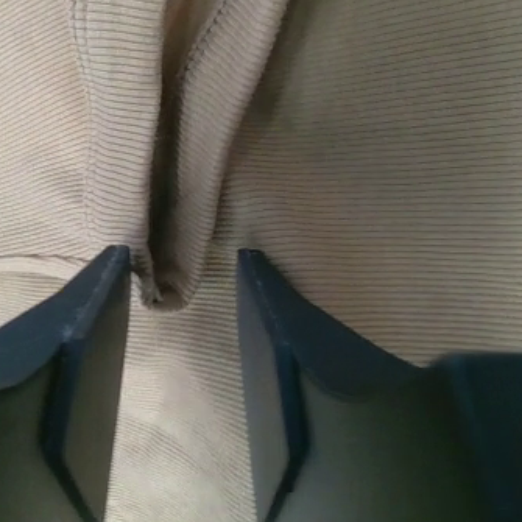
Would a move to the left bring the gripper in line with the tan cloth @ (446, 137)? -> no
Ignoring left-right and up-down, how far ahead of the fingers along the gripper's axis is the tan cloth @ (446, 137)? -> 0.6 cm
